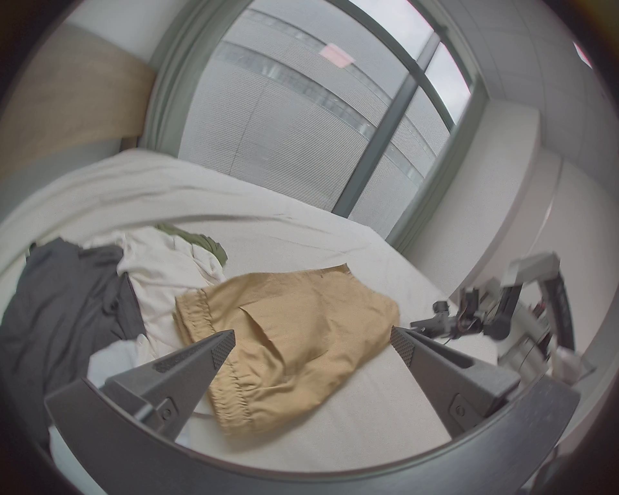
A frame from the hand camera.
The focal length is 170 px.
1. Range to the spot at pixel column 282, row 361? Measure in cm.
About 16.1 centimeters
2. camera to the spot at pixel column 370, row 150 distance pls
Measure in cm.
About 125.1 centimeters
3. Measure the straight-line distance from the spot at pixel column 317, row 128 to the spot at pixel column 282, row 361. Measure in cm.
About 135.2 centimeters
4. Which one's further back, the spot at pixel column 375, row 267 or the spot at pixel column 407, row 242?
The spot at pixel column 407, row 242
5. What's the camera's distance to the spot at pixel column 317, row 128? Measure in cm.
About 106.5 centimeters
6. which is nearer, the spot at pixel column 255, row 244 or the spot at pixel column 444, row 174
The spot at pixel column 255, row 244
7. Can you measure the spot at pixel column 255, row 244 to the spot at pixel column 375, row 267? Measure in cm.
About 53.3 centimeters
